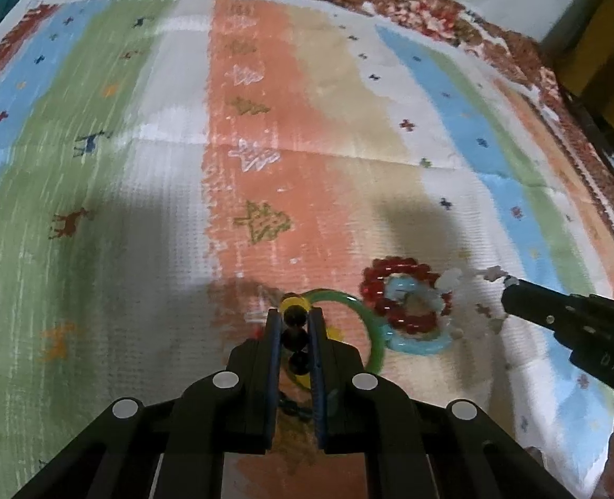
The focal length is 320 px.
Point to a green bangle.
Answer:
(371, 329)

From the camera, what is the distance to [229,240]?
0.217 m

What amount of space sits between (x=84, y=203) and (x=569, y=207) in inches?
27.65

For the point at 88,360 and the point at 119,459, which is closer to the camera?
the point at 119,459

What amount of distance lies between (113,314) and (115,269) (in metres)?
0.030

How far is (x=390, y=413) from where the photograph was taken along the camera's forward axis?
6.7 cm

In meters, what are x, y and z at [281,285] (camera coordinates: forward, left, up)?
(0.214, 0.017, -0.024)

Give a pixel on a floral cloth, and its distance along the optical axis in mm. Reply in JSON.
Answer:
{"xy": [420, 7], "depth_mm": 665}

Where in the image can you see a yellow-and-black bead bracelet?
[295,342]

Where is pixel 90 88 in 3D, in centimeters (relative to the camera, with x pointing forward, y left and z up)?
(24.5, 22.0, 16.4)

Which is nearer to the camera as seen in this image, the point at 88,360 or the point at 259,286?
the point at 88,360

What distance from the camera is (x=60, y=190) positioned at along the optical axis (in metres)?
0.188

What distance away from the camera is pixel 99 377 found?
145mm

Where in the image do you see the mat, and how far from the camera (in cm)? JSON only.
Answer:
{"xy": [130, 156], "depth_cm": 22.2}

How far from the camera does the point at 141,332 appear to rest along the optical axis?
16.8cm

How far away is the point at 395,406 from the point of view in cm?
6.9

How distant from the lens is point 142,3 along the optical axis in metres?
0.355

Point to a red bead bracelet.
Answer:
[399,277]

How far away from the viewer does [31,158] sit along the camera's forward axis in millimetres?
190

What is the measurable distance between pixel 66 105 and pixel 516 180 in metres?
0.577

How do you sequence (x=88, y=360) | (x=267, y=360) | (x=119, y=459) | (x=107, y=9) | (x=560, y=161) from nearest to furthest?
(x=119, y=459), (x=267, y=360), (x=88, y=360), (x=107, y=9), (x=560, y=161)

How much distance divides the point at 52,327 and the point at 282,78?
0.338 metres

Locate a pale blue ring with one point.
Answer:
[420,343]
